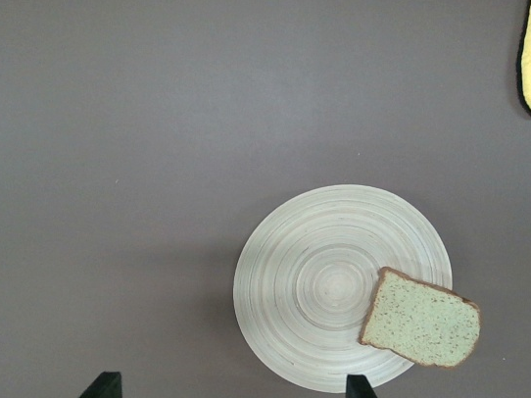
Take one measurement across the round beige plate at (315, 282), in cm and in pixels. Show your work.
Physical span ≈ 29.6 cm
Opposite edges: (289, 380), (385, 191)
Apparent span = √((385 − 289)² + (380 − 191)²) = 212 px
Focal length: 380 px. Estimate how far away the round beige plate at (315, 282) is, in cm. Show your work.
Depth = focal length × physical span ÷ apparent span = 380 × 29.6 ÷ 212 = 53.1 cm
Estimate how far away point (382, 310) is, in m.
0.521
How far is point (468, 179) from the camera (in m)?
0.523
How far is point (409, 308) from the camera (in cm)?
51.0
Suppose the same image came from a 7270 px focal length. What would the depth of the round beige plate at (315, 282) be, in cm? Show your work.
Depth = focal length × physical span ÷ apparent span = 7270 × 29.6 ÷ 212 = 1015.1 cm
